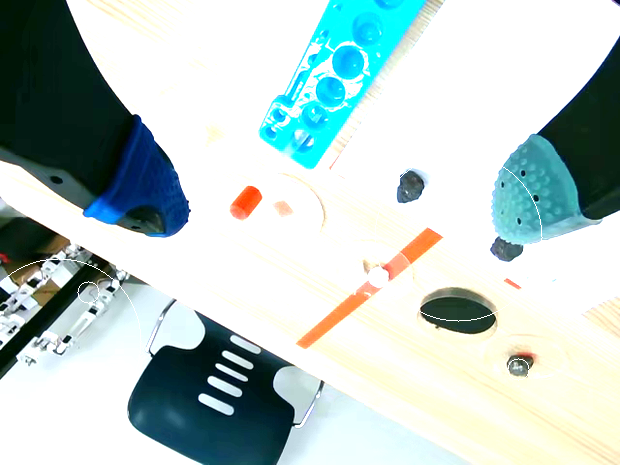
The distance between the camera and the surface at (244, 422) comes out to 106 cm.
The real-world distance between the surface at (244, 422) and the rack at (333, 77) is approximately 105 cm.
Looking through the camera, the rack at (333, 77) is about 24 cm away.
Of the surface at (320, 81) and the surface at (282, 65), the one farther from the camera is the surface at (282, 65).
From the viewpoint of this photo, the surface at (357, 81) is 23 cm away.
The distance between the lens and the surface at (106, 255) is 60 cm.
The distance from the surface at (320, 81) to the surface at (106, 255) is 50 cm.
